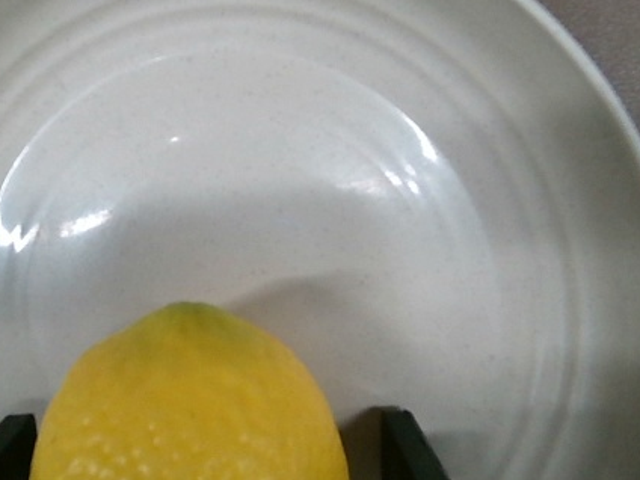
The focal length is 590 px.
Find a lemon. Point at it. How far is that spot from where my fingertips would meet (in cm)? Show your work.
Where the fingertips would meet: at (211, 420), depth ≈ 16.4 cm
Lemon: at (190, 450), depth ≈ 9.6 cm
Forward = object depth − fingertip depth = 9.6 − 16.4 = -6.8 cm
Right of the fingertips ≈ 0.1 cm
Down from the fingertips ≈ -2.0 cm
Distance = √(forward² + right² + down²) = √((-6.8)² + 0.1² + (-2.0)²) = 7.1 cm
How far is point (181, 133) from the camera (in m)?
0.143
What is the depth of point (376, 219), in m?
0.138
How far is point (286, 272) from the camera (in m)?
0.141
